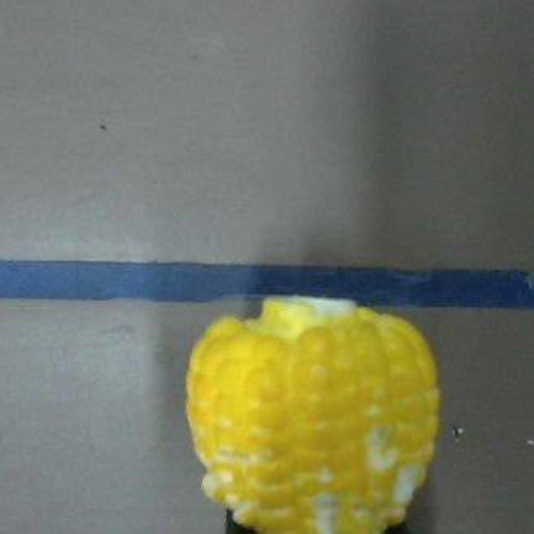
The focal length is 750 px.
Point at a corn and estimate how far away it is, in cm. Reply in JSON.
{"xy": [314, 399], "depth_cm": 12.5}
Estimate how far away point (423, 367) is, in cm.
13.5
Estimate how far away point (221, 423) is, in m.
0.129
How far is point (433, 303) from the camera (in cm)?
19.3
